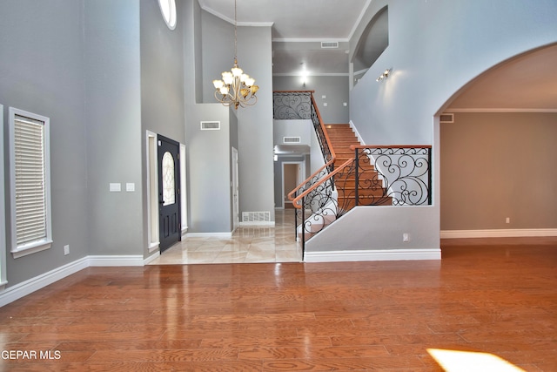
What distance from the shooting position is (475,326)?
2482 millimetres

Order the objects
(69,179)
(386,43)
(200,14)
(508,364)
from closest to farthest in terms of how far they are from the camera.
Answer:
(508,364)
(69,179)
(200,14)
(386,43)

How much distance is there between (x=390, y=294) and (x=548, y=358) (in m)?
1.37

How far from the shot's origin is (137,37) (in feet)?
14.1

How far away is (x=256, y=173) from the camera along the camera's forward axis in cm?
812

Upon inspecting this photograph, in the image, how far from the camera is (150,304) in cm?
300

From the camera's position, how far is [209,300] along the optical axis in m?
3.06

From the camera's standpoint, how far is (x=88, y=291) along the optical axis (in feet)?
11.1

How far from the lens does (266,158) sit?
808cm

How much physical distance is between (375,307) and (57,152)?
15.1 feet

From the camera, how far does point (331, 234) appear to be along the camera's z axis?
4.45 metres

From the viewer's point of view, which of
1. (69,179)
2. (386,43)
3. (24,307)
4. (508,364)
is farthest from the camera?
(386,43)

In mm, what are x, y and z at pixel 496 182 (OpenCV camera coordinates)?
(4920, -79, 6039)

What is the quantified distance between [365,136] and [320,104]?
4384 millimetres

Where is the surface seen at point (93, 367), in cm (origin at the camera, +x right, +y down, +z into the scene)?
(-138, 135, 199)

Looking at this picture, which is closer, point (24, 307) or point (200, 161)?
point (24, 307)

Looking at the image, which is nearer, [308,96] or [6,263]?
[6,263]

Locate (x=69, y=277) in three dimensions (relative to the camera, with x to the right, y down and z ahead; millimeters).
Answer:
(-3039, 1327, 3885)

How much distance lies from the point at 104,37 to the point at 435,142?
5.63m

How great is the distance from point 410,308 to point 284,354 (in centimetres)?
153

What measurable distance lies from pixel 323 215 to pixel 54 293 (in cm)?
410

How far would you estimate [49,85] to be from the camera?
11.8 feet

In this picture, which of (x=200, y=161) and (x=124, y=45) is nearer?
(x=124, y=45)
